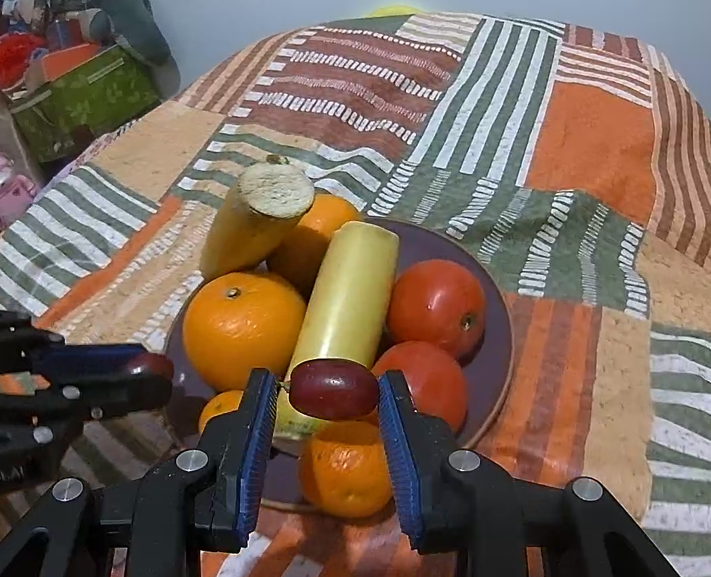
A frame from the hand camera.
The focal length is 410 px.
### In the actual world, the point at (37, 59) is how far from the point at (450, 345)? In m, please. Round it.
Just about 1.54 m.

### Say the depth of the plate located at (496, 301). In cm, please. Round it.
Estimated at 21 cm.

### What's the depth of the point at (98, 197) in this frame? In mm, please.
That's 341 mm.

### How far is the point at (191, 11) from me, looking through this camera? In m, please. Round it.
It's 1.13 m away.

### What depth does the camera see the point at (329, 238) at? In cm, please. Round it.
Looks like 22 cm.

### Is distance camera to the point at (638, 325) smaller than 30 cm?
yes

